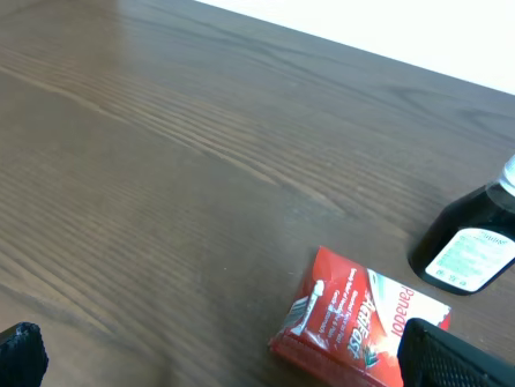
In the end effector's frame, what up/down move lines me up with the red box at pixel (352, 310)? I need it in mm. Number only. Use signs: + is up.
-75

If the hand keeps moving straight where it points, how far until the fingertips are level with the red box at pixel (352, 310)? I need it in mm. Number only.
97

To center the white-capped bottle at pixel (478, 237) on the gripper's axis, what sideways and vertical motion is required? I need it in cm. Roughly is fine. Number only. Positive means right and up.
[17, -5]

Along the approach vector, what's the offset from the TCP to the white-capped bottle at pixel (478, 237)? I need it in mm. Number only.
130

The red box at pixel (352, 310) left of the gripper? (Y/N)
N

